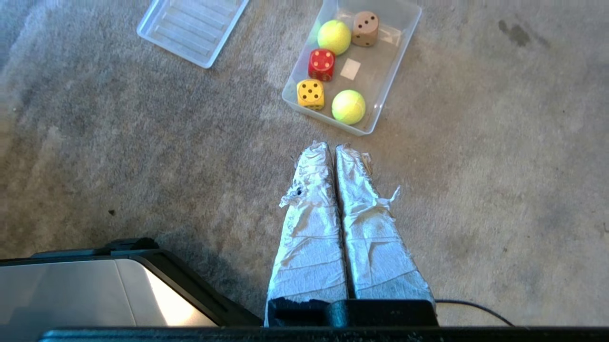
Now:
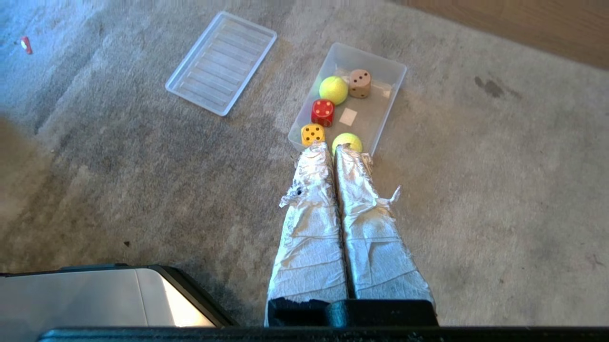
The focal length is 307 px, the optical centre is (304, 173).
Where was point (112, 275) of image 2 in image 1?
[89, 266]
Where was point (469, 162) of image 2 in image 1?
[483, 123]
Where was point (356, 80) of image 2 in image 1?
[361, 25]
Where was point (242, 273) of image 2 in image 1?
[237, 243]
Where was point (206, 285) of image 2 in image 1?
[199, 255]
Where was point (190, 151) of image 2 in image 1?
[172, 110]
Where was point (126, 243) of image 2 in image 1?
[111, 212]
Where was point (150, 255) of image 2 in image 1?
[137, 224]
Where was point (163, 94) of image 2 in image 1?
[136, 40]
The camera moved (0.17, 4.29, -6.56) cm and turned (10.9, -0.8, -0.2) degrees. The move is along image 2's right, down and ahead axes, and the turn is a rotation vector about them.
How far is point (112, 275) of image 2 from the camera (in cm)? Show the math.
Match in image 1: (89, 266)
Lens distortion: small
Without the rotation = (89, 266) rotated by (-10.9, 0.8, 0.2) degrees = (78, 332)
Disparity in y = 332 - 275 = 57 px
Pixels from centre = 332 - 173 = 159 px
Depth = (focal length × move down - pixels from centre × move ahead) / disparity = (307 × 4.29 - 159 × (-6.56)) / 57 = (1317.03 - (-1043.04)) / 57 = 2360.07 / 57 = 41.4 cm
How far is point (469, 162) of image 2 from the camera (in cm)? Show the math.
Match in image 1: (483, 123)
Lens distortion: small
Without the rotation = (483, 123) rotated by (-10.9, 0.8, 0.2) degrees = (487, 182)
Disparity in y = 182 - 162 = 20 px
Pixels from centre = 182 - 173 = 9 px
Depth = (focal length × move down - pixels from centre × move ahead) / disparity = (307 × 4.29 - 9 × (-6.56)) / 20 = (1317.03 - (-59.04)) / 20 = 1376.07 / 20 = 68.8 cm
